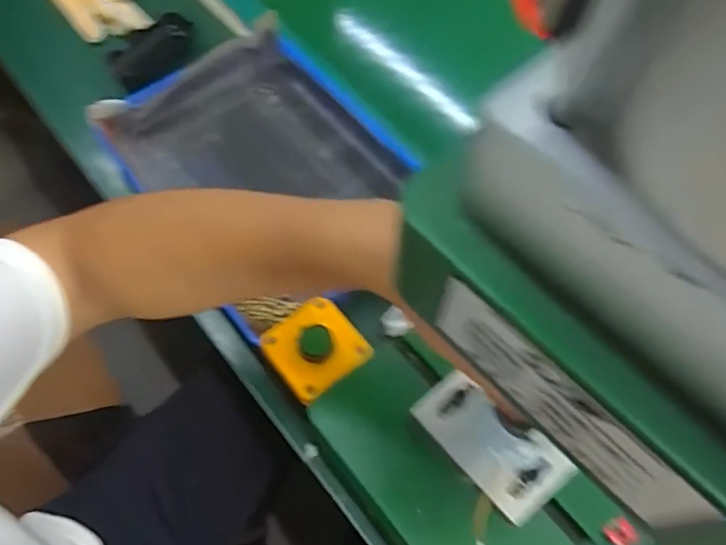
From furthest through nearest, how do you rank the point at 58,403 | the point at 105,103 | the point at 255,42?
the point at 58,403 > the point at 255,42 > the point at 105,103

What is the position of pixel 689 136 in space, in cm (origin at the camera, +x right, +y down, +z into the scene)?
(6.6, -2.7, 12.5)

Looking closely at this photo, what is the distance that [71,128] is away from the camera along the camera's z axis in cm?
65.2

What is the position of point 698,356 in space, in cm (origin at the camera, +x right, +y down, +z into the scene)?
(7.5, 1.9, 13.4)

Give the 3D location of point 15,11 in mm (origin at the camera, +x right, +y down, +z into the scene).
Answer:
(-464, -346, 733)

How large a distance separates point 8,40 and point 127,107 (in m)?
0.271

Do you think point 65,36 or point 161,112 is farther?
point 65,36

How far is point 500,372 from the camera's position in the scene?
16.8 cm

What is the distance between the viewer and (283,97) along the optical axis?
64.2 cm

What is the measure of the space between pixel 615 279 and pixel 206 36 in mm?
673

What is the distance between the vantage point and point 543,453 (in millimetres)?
397

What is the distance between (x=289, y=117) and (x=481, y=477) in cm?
42.2

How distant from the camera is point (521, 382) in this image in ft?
0.524

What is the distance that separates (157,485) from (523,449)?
422 millimetres

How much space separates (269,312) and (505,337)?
38.1 cm

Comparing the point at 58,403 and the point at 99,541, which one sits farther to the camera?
the point at 58,403

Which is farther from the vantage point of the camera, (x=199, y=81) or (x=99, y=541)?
(x=199, y=81)

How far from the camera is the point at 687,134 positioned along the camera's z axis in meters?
0.125

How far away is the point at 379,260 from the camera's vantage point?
259 millimetres

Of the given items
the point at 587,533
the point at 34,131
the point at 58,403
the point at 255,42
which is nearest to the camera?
the point at 587,533

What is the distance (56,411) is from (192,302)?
2.231 feet

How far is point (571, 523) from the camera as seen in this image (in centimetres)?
38.8

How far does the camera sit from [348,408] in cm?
42.8
